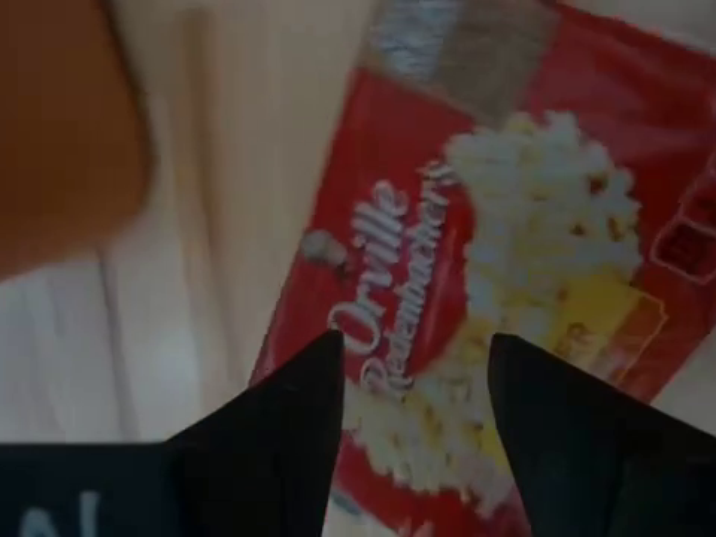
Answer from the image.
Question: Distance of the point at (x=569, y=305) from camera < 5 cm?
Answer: no

